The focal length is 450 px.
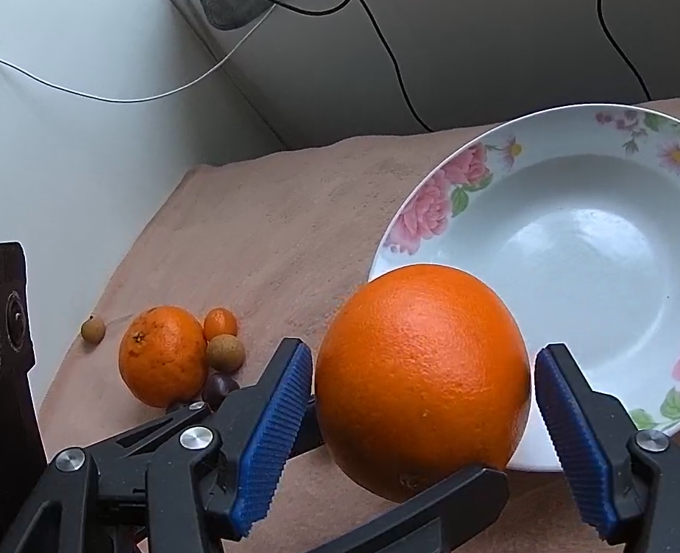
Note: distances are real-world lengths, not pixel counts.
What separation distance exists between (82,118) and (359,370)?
50.2cm

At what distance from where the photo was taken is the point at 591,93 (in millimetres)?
355

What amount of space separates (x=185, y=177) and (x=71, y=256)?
7.32 inches

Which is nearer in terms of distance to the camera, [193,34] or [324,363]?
[324,363]

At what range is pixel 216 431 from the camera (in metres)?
0.09

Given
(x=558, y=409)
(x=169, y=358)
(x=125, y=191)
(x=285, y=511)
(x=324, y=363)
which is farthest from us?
(x=125, y=191)

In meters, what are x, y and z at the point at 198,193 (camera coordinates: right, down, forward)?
(-0.167, -0.093, 0.506)

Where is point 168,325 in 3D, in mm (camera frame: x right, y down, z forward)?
(-117, 34, 292)

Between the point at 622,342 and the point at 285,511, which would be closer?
the point at 622,342

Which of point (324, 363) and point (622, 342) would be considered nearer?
point (324, 363)

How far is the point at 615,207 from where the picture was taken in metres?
0.19

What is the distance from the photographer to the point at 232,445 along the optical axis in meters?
0.08

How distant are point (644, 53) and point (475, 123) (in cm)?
20.3

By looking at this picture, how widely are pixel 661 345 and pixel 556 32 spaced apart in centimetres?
31.3

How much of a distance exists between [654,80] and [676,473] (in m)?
0.39

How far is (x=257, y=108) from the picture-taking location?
2.064 feet

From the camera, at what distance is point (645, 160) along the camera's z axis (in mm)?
174

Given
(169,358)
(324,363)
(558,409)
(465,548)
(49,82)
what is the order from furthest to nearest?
(49,82)
(169,358)
(465,548)
(324,363)
(558,409)

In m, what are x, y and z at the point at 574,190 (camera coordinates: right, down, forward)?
(0.118, -0.043, 0.205)

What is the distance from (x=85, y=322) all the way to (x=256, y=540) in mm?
353

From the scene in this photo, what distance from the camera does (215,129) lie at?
593 millimetres

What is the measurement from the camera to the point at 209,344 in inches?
11.44

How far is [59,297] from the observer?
1.477 feet
